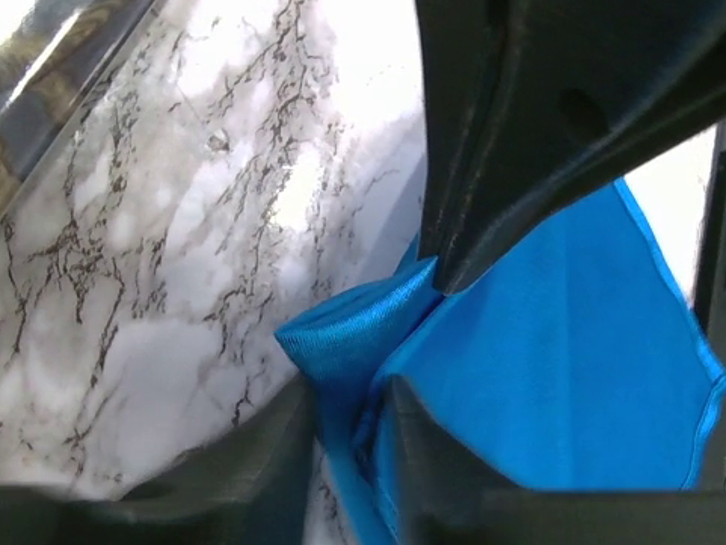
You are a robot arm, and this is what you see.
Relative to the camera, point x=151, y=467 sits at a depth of 0.16m.
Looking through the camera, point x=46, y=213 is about 0.15m away.
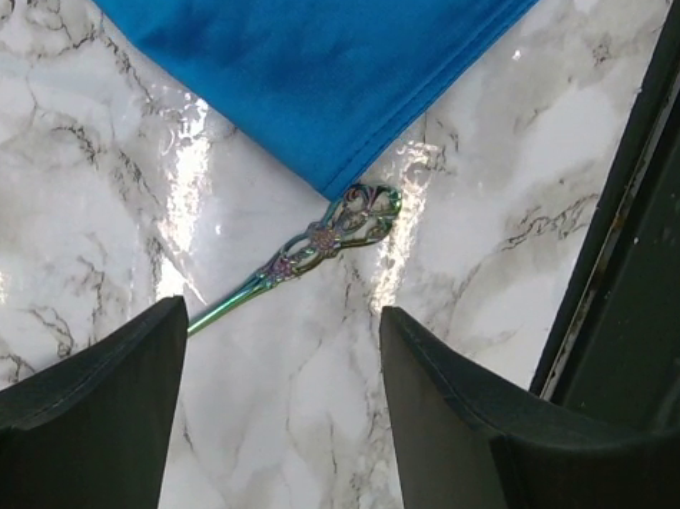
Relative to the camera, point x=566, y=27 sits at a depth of 0.21m.
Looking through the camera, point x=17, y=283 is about 0.22m away.
